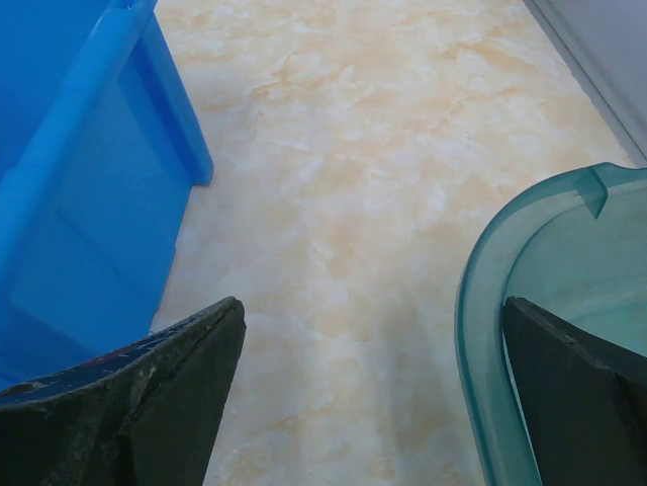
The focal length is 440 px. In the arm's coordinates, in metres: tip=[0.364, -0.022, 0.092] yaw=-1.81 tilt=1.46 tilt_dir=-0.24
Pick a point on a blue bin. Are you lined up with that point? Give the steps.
Blue bin: at (85, 159)
Going straight down, the gripper lands at: (372, 377)
Gap right in the image ≈ -0.105 m
Gap up in the image ≈ 0.045 m
Image right, in the arm's axes = (cos(yaw), sin(yaw)) = (cos(-1.81), sin(-1.81)) = (-0.237, -0.972)
Image up, in the arm's axes = (-sin(yaw), cos(yaw)) = (0.972, -0.237)
Move = gap right * image right + gap up * image up = -0.105 * (-0.237, -0.972) + 0.045 * (0.972, -0.237) = (0.069, 0.091) m
New position = tip + move = (0.364, -0.022) + (0.069, 0.091) = (0.433, 0.069) m
Length of the move = sqrt(0.069^2 + 0.091^2) = 0.114 m
Lined up (within 0.02 m)? 0.114 >= 0.02, so no
